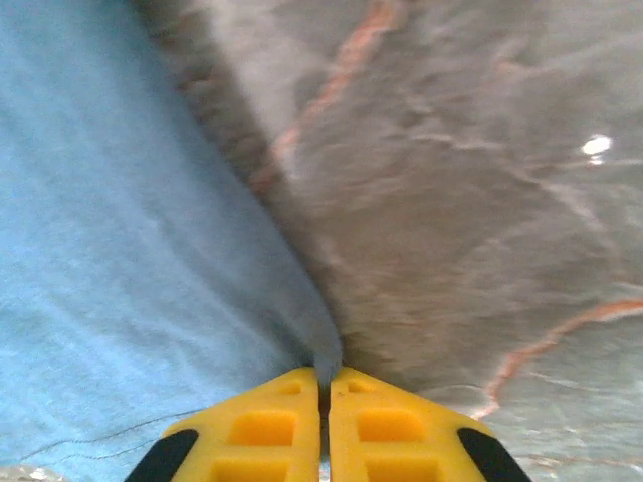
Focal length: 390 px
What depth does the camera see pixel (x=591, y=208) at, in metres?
Approx. 0.058m.
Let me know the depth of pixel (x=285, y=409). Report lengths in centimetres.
Approx. 7.1cm.
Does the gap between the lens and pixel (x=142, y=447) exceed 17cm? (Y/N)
N.
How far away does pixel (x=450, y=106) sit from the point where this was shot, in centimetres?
Approx. 5.5cm.
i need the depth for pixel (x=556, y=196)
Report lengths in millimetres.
Approx. 59mm.
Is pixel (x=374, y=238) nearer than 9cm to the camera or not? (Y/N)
Y.
